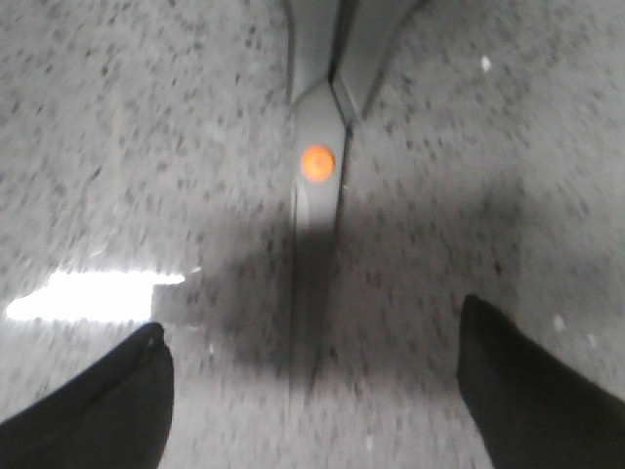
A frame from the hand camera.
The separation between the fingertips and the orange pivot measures 6 cm.
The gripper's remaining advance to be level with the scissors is 5 cm.
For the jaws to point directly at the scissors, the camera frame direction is up.
